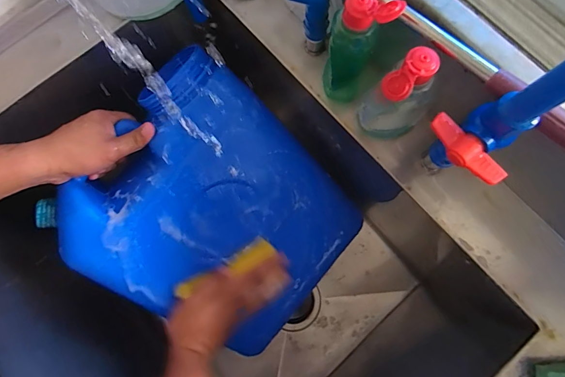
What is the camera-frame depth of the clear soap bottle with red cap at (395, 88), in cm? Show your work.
Edges: (439, 55), (365, 133)
True size across the line of sight: about 10.7 cm
Size in the image = sqrt((439 - 365)^2 + (133 - 55)^2) = 108 px
Focal length: about 360 px
Distance from the camera = focal length * true size / size in the image = 360 * 10.7 / 108 = 35.7 cm
